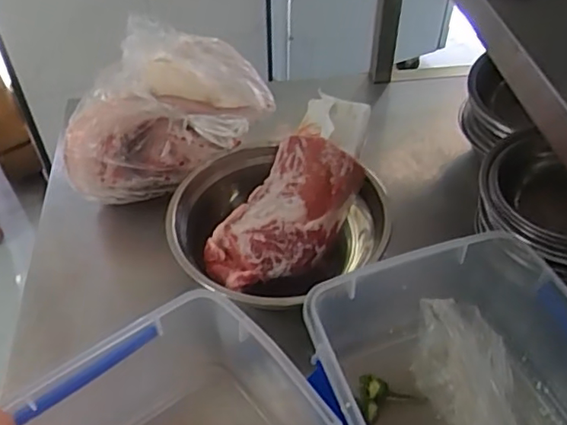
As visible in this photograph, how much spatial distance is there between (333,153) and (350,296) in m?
0.184

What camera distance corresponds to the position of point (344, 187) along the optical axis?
0.660 m

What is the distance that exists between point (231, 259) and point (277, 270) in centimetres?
5.7

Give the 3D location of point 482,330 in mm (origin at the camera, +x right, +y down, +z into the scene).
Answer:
(195, 116, 568)

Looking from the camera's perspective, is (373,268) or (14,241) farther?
(14,241)

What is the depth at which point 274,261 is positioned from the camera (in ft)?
2.040

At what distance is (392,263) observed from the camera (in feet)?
1.839

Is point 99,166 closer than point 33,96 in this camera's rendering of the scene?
Yes

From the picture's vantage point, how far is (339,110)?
2.553 feet

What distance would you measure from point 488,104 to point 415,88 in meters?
0.224

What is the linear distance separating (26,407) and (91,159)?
299 millimetres

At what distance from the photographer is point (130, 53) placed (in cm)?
73.1

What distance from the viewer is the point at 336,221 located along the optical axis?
64.9 centimetres

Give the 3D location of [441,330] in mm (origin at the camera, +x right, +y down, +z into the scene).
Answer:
(157, 118, 577)

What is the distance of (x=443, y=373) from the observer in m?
0.585

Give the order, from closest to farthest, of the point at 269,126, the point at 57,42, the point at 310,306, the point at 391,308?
the point at 310,306 → the point at 391,308 → the point at 269,126 → the point at 57,42

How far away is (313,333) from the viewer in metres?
0.504

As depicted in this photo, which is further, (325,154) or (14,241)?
(14,241)

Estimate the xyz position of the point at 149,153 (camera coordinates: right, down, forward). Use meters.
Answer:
(-0.164, -0.072, 0.713)

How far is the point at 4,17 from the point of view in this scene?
5.166 ft

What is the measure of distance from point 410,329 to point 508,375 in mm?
115

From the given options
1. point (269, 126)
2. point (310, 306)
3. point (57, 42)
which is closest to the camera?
point (310, 306)

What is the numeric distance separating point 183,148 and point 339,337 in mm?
296
